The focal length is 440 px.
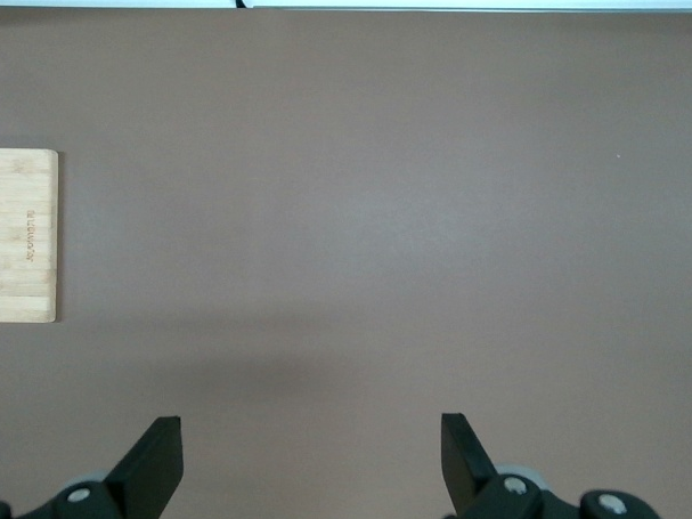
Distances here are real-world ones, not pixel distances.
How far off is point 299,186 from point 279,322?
0.191 metres

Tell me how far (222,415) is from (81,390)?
0.667 feet

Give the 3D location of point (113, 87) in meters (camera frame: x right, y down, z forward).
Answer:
(-0.326, -0.242, 0.611)

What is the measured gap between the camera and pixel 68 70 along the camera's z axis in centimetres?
61.0

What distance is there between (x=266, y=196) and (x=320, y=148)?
0.101 meters

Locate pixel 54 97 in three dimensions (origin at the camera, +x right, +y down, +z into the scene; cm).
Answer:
(-41.0, -22.7, 61.0)

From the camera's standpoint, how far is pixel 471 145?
618 mm

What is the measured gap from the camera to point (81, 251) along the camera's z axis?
24.07 inches

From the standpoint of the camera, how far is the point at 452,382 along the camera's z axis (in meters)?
0.620

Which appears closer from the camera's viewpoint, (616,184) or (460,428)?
(460,428)

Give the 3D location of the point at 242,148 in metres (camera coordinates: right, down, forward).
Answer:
(-0.145, -0.154, 0.614)

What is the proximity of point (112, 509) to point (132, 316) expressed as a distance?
0.572 meters

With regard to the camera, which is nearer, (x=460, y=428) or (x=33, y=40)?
(x=460, y=428)

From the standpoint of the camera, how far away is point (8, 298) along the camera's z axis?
0.593 m

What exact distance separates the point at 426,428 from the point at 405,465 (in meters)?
0.062

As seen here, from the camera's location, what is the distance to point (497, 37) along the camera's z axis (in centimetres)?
61.7

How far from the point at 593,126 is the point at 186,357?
0.658 metres

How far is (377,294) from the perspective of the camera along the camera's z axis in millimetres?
618

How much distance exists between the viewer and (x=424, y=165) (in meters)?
0.617

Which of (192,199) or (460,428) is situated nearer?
(460,428)

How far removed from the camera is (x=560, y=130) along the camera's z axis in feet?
2.030
